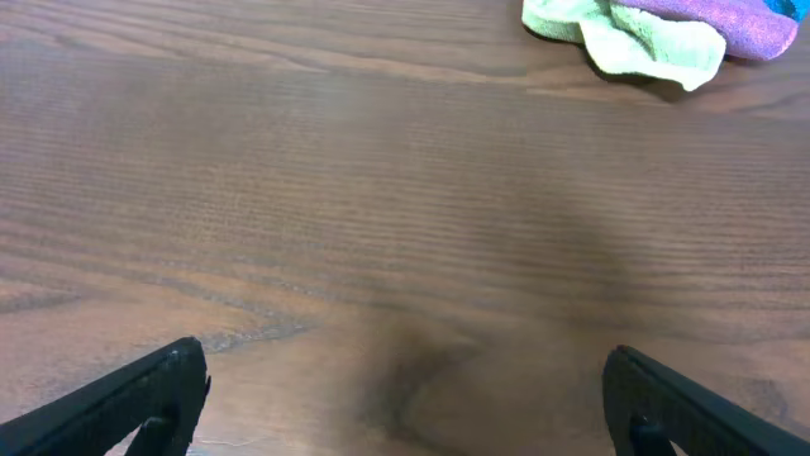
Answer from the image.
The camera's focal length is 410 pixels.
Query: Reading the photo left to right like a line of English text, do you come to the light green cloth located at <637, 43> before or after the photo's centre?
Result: After
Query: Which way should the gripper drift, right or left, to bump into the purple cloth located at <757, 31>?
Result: Right
